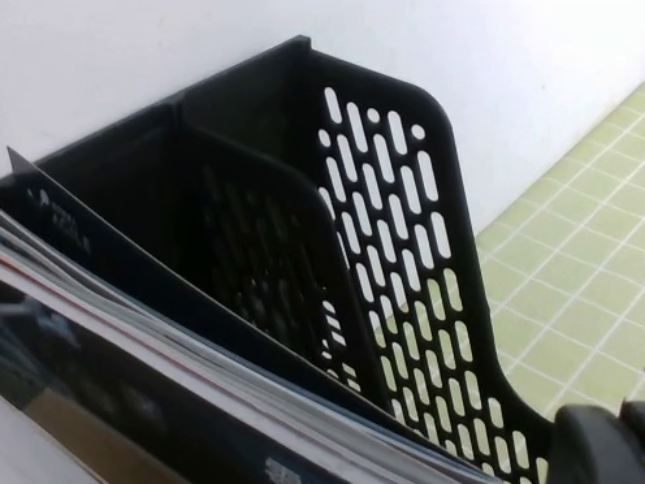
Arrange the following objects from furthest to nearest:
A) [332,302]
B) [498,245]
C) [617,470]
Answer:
[498,245] → [332,302] → [617,470]

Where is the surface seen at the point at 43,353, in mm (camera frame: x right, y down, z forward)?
(-79, 32, 224)

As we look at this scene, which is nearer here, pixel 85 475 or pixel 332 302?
pixel 85 475

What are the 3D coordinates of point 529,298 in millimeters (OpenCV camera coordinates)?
(176, 48, 675)

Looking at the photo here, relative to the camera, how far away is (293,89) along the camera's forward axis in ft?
1.219

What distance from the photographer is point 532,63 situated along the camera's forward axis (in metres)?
0.664

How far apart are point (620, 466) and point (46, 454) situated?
143 mm

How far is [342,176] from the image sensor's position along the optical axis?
381 mm

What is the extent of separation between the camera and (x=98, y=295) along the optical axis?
0.209 metres

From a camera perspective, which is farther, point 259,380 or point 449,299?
point 449,299

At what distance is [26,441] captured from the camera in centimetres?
19.3

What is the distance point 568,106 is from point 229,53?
51.5 cm

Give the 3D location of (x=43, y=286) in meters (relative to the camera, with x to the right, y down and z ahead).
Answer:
(-0.075, 0.012, 0.212)

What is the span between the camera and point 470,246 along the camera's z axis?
36.1cm

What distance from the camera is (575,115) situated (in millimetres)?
815

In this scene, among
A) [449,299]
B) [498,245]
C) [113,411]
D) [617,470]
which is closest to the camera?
[617,470]

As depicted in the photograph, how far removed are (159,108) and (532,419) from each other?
23.8cm

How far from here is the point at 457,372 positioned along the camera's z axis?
1.349 feet

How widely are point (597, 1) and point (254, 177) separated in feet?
1.749

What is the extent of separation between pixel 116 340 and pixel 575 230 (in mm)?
633

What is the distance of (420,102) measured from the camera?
1.100ft

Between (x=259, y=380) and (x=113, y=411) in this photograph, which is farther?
(x=113, y=411)

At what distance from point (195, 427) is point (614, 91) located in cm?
81.6
